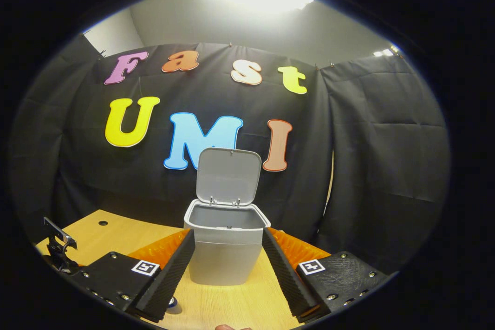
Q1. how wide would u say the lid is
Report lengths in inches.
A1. 7.2

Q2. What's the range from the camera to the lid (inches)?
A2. 17.1

